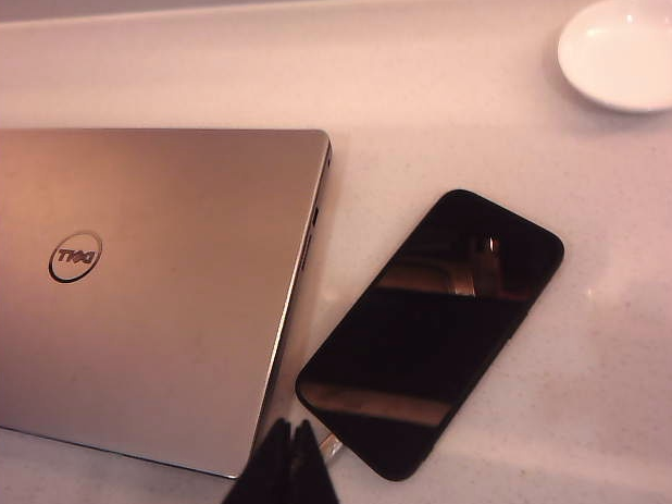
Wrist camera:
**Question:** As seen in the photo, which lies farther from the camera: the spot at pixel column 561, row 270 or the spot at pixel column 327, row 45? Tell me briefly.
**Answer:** The spot at pixel column 327, row 45 is further away.

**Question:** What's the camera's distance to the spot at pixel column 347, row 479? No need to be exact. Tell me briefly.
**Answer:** I'd estimate 26 centimetres.

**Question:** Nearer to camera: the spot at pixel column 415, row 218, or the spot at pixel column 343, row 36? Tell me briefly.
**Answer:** The spot at pixel column 415, row 218, it seems.

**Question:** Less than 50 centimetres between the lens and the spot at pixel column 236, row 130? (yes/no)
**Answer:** Yes

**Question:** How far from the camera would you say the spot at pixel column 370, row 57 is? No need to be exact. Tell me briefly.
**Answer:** I'd say 40 centimetres.

